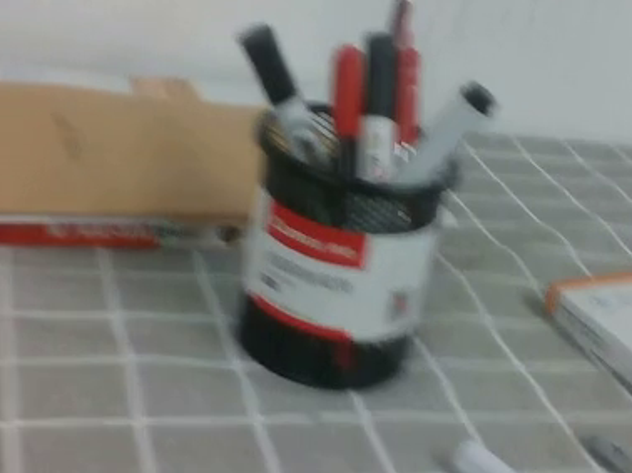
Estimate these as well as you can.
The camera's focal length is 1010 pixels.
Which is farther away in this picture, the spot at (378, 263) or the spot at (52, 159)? the spot at (52, 159)
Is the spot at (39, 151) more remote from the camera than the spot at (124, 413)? yes
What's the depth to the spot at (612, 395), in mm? 482 mm
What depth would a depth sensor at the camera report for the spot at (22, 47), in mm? 691 mm
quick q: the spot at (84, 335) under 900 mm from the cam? yes
